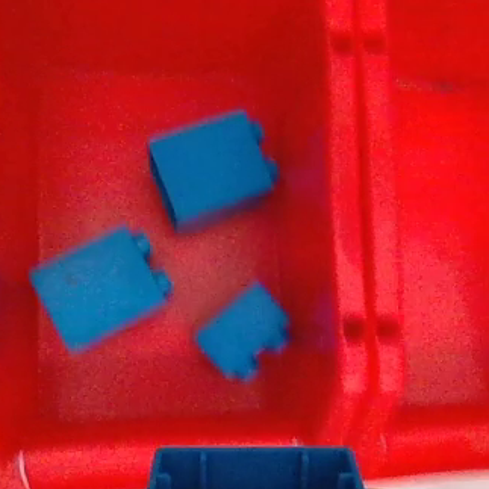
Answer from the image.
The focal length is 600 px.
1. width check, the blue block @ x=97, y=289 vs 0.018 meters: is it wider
Yes.
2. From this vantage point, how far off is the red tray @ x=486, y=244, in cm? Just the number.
26
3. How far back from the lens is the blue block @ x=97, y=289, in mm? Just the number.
207
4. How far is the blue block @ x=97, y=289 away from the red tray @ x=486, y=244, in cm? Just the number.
17
